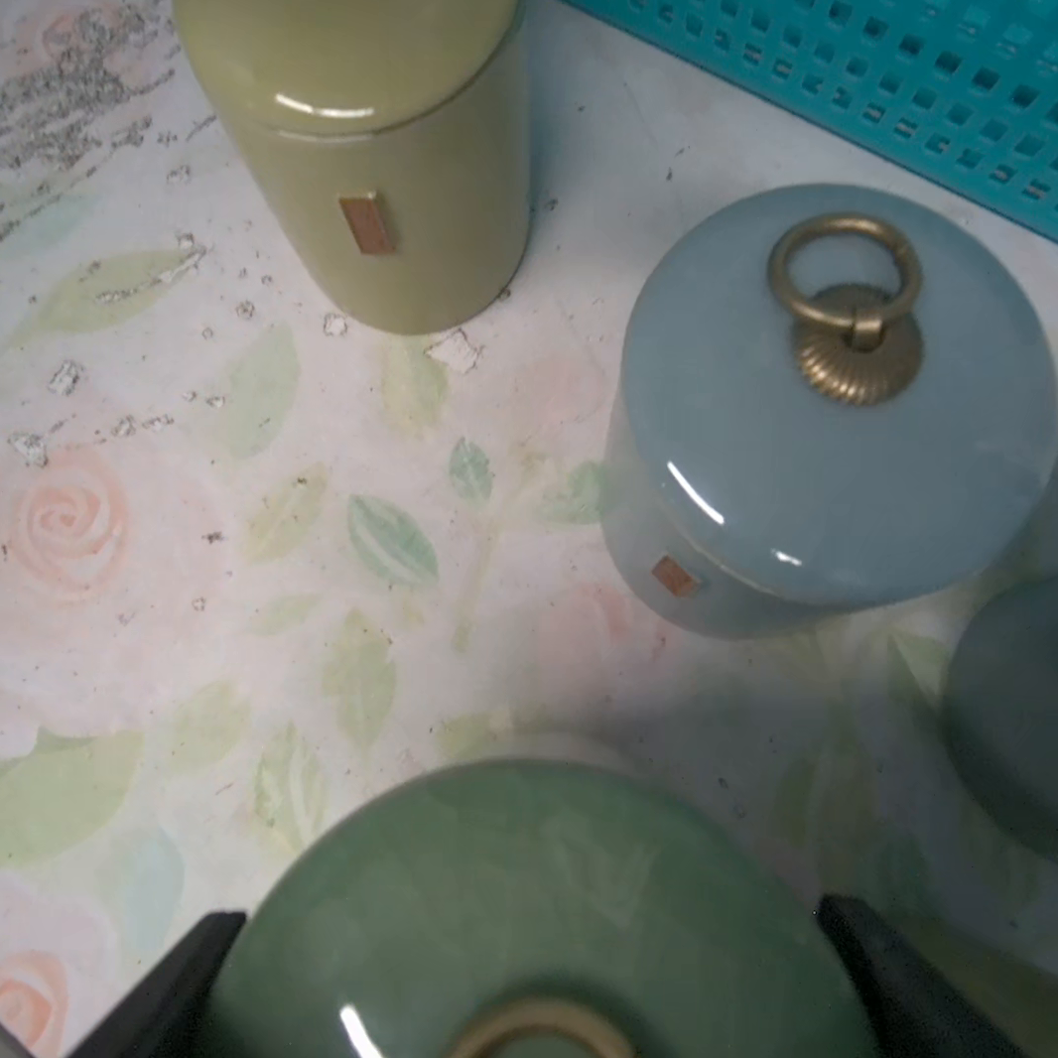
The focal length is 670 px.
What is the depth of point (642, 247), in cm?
22.8
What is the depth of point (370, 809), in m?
0.08
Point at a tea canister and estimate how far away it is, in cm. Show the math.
Location: (834, 418)
Opposite edges: (761, 193), (870, 605)
Size in pixels = √((870 - 761)² + (605 - 193)²) = 426 px
Real size ≈ 7.4 cm
Distance from the camera = focal length × real size / size in pixels = 670 × 7.4 / 426 = 11.6 cm
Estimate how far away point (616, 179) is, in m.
0.23
